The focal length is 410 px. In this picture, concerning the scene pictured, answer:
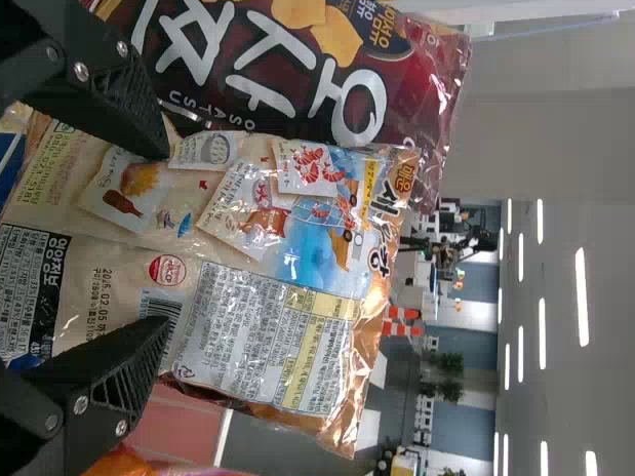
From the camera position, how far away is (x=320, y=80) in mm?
230

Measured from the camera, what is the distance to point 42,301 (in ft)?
0.547

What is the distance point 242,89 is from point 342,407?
0.597ft

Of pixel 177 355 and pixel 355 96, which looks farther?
pixel 355 96

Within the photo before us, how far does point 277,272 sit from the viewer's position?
18.9 cm

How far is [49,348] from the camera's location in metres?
0.166

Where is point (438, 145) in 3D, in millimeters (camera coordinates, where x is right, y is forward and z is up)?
(78, 258, 60)

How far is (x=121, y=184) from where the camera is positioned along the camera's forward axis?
0.179 metres

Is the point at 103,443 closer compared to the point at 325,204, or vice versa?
the point at 103,443

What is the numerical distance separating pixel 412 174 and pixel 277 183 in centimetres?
8.5

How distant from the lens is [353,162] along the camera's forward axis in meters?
0.216

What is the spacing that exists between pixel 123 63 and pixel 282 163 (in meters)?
0.084

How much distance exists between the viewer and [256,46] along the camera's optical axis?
8.91 inches

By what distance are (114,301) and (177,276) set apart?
0.027 m

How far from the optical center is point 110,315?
0.170 m

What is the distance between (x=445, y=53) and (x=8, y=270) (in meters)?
0.280

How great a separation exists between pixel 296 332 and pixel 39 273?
112 mm

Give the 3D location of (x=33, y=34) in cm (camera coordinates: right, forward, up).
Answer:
(-6.9, 9.7, 4.9)

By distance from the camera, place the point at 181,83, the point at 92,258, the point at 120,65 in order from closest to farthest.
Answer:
the point at 120,65
the point at 92,258
the point at 181,83

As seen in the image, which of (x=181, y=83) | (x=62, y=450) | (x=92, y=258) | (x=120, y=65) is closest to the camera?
(x=62, y=450)

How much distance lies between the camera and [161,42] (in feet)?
0.721

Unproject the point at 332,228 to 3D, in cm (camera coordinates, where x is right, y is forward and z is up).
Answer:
(0.8, 20.0, 0.5)

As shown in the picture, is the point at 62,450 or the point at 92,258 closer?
the point at 62,450
